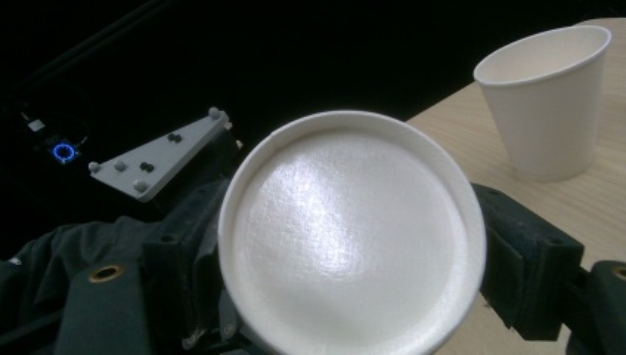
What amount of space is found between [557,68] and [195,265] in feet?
1.13

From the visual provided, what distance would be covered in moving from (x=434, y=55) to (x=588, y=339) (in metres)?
0.83

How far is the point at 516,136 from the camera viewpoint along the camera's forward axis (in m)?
0.28

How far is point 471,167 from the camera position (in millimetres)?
349

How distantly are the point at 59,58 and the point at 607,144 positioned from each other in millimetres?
857

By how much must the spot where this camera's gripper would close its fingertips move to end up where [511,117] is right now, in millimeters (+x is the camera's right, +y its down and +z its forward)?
(156, -56, 152)

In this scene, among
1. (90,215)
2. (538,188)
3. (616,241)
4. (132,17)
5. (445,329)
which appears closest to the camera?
(445,329)

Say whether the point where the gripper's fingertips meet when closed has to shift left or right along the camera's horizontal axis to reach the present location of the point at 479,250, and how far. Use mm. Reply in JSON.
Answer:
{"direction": "right", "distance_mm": 29}

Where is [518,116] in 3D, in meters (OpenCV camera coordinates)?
(0.167, -0.050, 0.258)

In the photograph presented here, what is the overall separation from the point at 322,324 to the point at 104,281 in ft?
0.14

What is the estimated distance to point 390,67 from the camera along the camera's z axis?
2.522 feet

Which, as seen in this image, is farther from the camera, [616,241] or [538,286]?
[616,241]

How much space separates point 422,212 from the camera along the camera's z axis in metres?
0.08

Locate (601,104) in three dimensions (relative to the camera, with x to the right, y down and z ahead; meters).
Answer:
(0.298, -0.075, 0.329)

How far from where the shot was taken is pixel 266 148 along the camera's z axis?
0.08 metres

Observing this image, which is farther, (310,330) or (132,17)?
(132,17)

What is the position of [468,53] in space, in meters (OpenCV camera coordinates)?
(0.394, -0.311, 0.804)

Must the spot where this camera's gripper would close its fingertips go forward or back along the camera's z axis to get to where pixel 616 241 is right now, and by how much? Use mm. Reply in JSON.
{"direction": "forward", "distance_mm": 107}

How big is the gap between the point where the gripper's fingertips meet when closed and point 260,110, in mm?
675

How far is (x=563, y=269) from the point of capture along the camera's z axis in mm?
65

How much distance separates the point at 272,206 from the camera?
0.263 feet

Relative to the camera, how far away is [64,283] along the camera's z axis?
0.26 metres

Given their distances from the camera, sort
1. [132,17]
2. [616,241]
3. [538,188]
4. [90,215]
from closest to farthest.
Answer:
[616,241] → [538,188] → [132,17] → [90,215]

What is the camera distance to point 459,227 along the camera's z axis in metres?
0.08

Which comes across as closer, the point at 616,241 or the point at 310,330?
the point at 310,330

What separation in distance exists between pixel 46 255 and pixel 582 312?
34.1 cm
